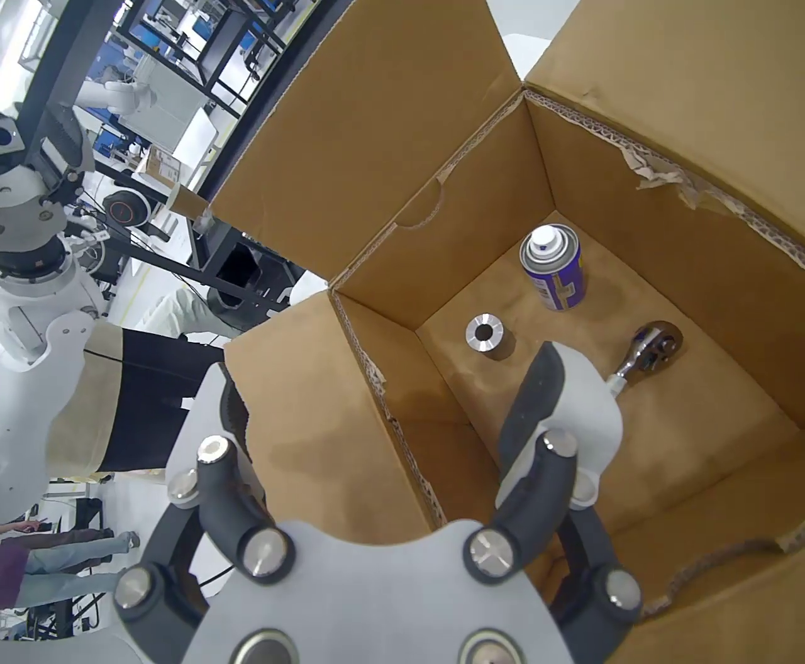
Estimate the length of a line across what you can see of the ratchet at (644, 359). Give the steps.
True span ~ 2.8 cm
Edge pixels: (629, 346), (655, 370)
Span in the image = sqrt((655 - 629)**2 + (370 - 346)**2) = 35 px
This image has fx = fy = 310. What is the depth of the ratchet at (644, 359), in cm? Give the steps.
Depth = focal length * true span / span in the image = 310 * 2.8 / 35 = 24.8 cm
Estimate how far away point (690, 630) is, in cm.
12.0
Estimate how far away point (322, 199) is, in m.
0.235
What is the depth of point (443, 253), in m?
0.323
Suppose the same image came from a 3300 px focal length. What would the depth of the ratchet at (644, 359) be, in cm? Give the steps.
Depth = focal length * true span / span in the image = 3300 * 2.8 / 35 = 264.0 cm
